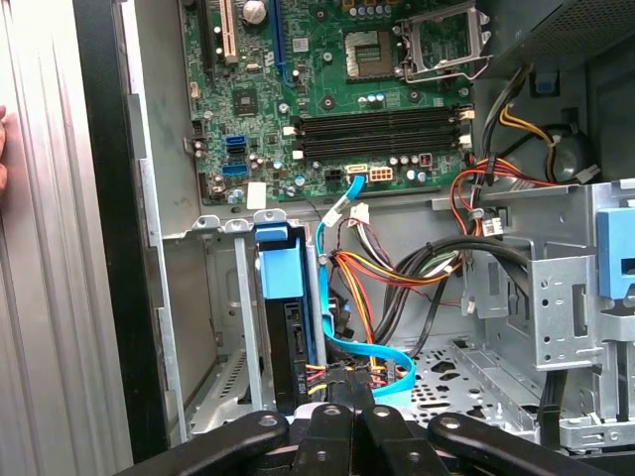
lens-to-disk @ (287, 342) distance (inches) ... 9
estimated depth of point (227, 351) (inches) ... 15
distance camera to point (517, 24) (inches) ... 11
